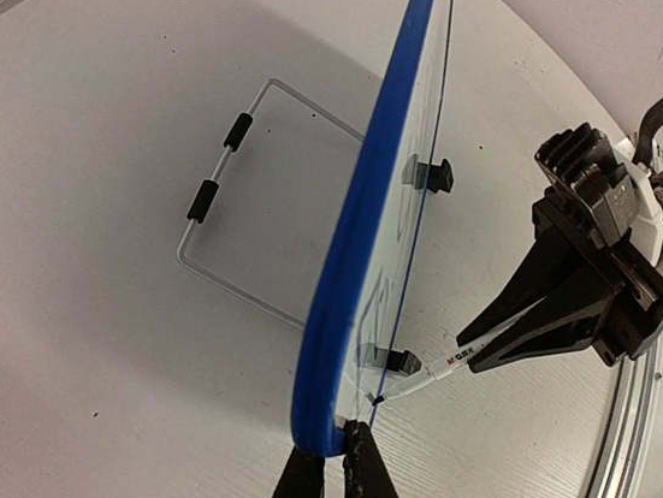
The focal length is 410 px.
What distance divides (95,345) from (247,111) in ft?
0.640

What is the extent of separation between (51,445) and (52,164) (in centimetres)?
17.4

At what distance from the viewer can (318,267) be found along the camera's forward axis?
277 millimetres

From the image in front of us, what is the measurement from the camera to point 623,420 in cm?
35.1

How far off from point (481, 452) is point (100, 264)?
303 mm

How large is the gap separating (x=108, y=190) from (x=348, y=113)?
0.652ft

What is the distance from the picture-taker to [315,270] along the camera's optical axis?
275 millimetres

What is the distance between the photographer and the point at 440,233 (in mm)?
329

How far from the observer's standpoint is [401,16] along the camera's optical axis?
41.0 cm

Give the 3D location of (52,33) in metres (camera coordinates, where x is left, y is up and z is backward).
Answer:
(0.225, 0.169, -0.243)

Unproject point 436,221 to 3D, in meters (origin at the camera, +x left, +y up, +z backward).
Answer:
(-0.086, 0.022, -0.331)

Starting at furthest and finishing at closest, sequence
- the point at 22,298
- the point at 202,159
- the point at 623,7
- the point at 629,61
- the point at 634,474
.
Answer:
the point at 629,61, the point at 623,7, the point at 634,474, the point at 202,159, the point at 22,298

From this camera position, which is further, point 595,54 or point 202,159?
point 595,54

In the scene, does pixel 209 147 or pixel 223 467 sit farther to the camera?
pixel 209 147

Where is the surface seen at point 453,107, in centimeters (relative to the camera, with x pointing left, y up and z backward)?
(-12.5, 14.4, -39.0)

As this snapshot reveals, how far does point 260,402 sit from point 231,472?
4.7 cm

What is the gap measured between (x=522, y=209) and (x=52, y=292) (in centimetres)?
40.8

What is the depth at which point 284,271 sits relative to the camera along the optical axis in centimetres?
26.6

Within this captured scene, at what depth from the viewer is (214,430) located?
0.218 m

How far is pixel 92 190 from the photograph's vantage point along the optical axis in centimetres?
22.9

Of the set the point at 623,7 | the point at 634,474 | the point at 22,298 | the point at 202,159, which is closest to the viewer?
the point at 22,298

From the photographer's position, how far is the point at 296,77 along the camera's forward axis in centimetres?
32.0

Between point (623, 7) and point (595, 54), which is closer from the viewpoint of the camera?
point (623, 7)
